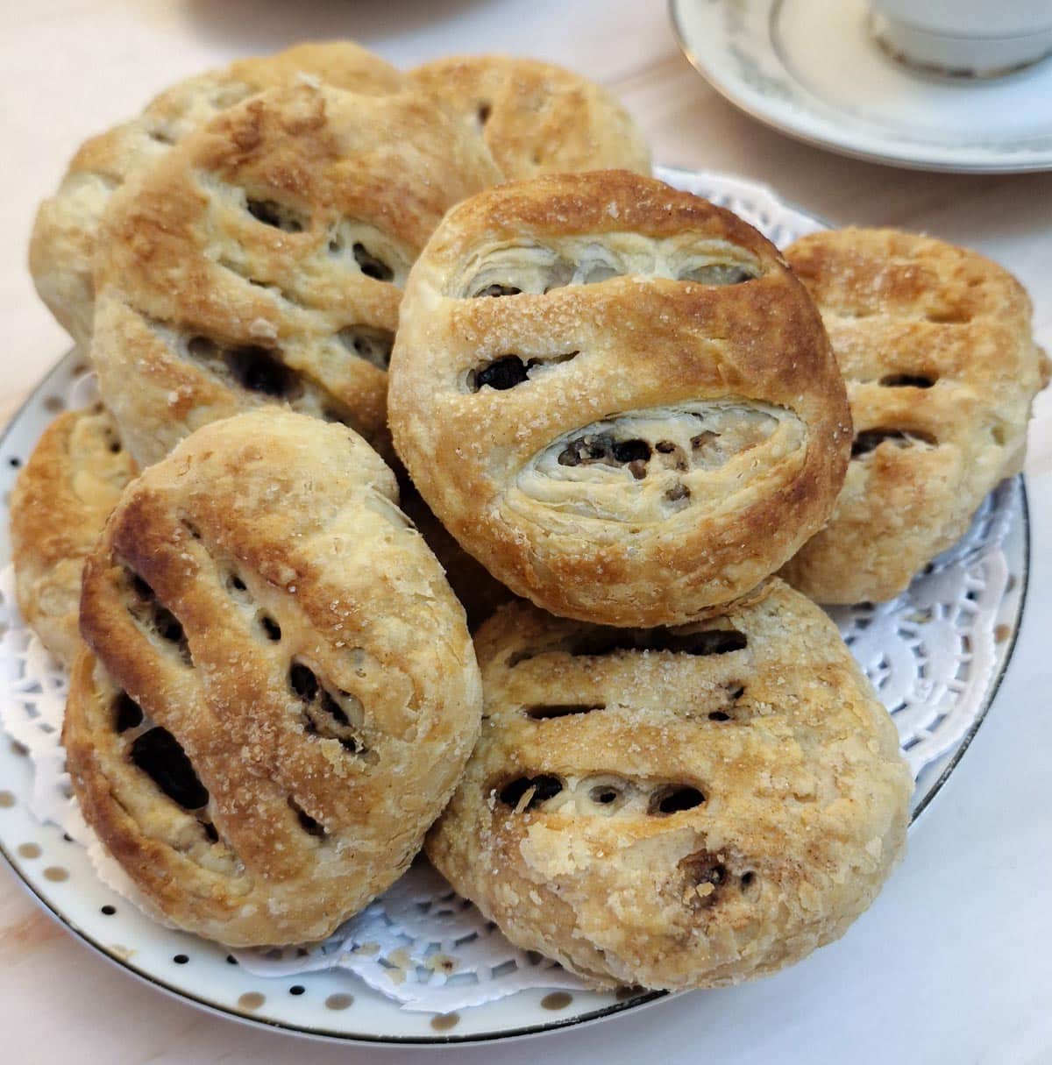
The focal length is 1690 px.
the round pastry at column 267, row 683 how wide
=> 71 mm
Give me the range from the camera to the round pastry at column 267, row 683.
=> 287 mm
